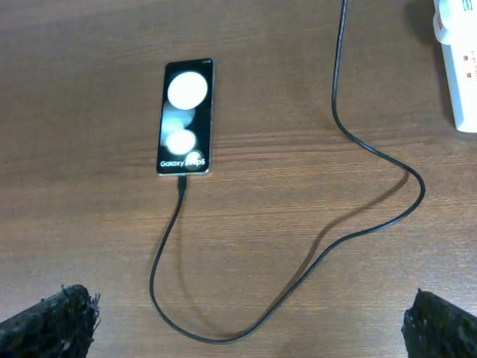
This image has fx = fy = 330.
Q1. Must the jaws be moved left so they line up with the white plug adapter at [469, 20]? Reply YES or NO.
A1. NO.

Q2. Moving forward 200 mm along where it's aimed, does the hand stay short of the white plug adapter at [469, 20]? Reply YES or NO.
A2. YES.

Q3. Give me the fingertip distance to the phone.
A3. 384 mm.

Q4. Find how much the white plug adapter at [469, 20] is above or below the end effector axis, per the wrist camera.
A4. 85 mm up.

